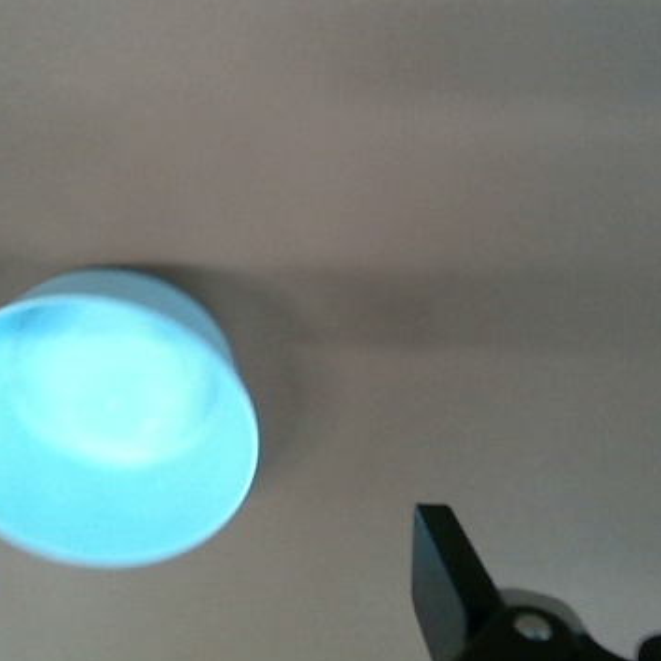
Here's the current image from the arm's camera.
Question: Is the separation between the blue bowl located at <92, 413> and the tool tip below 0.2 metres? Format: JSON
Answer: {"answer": true}

